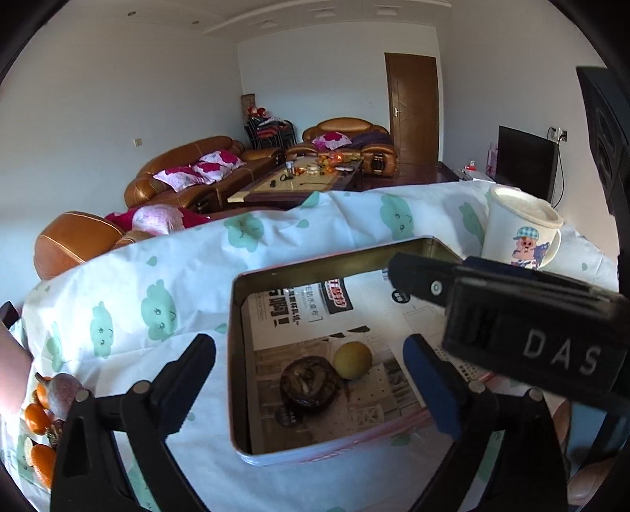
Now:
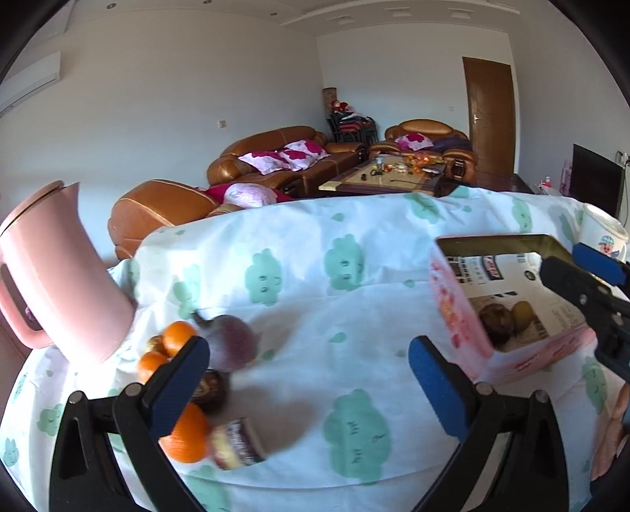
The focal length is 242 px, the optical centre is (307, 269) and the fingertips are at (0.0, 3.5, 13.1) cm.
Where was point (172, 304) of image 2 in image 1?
[47, 359]
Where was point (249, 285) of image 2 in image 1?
[93, 338]
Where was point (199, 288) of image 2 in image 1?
[61, 343]
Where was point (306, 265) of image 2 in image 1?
[128, 316]
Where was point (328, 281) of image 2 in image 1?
[147, 331]
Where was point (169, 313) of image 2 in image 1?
[45, 367]
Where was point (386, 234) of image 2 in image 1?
[196, 273]
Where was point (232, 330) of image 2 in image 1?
[60, 389]
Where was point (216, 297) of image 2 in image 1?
[74, 350]
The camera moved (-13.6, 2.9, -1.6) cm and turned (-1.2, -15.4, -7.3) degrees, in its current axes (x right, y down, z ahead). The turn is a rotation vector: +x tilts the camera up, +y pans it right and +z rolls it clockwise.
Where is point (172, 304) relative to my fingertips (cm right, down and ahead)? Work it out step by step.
Match in image 1: (47, 359)
Lens distortion: too large to triangulate
Estimated depth ≈ 25.0 cm
Right of the camera ≈ -15.9 cm
Down from the camera ≈ 4.1 cm
Offset = (right, down, depth) − fingertips = (-15.9, 4.1, 25.0) − (0.0, 3.5, 13.1) = (-15.9, 0.6, 11.9) cm
Would the fingertips close on that exact spot? no
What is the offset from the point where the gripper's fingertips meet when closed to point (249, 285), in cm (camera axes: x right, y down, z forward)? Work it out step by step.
Match in image 1: (93, 338)
Lens distortion: too large to triangulate
Estimated depth ≈ 26.9 cm
Right of the camera ≈ -6.6 cm
Down from the camera ≈ 1.8 cm
Offset = (right, down, depth) − fingertips = (-6.6, 1.8, 26.9) − (0.0, 3.5, 13.1) = (-6.6, -1.7, 13.8) cm
Would the fingertips close on that exact spot? no
